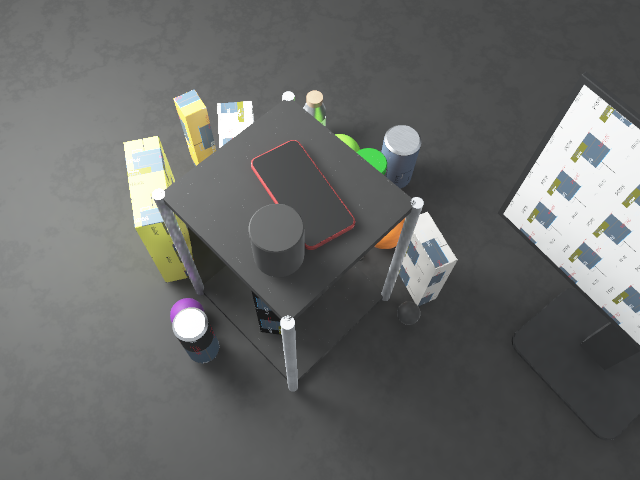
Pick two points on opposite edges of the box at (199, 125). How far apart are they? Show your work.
Actual size ~ 4.4 cm
Endpoints: (184, 130), (209, 123)
Size in the image = sqrt((209 - 184)**2 + (130 - 123)**2) = 26 px
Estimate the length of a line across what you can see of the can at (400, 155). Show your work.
Actual size ~ 6.0 cm
Endpoints: (382, 150), (415, 160)
Size in the image = sqrt((415 - 382)**2 + (160 - 150)**2) = 34 px
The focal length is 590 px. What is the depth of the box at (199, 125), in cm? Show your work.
Distance = focal length * actual size / size in the image = 590 * 4.4 / 26 = 99.8 cm
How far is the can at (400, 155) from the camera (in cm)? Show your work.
Distance = focal length * actual size / size in the image = 590 * 6.0 / 34 = 104.1 cm
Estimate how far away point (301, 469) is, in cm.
91.7
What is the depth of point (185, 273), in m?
1.034
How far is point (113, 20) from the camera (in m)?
1.319
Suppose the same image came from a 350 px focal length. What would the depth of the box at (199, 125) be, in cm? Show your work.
Distance = focal length * actual size / size in the image = 350 * 4.4 / 26 = 59.2 cm
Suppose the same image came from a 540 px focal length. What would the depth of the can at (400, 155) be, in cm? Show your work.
Distance = focal length * actual size / size in the image = 540 * 6.0 / 34 = 95.3 cm
